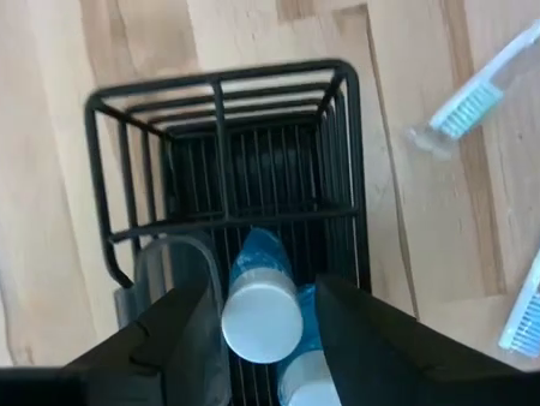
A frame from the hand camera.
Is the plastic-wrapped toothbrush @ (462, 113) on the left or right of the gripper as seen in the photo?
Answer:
right
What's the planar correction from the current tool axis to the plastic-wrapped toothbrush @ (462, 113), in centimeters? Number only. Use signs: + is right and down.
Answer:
[11.0, -3.9]
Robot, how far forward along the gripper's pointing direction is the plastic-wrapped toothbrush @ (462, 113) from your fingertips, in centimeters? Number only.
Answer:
10.8
